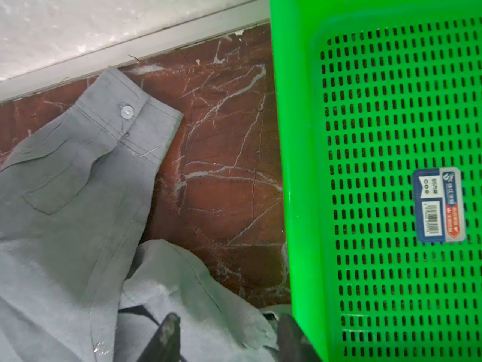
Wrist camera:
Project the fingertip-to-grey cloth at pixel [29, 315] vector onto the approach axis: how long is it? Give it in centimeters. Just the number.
4.9
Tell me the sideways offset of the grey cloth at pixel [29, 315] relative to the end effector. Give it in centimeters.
left 12.6
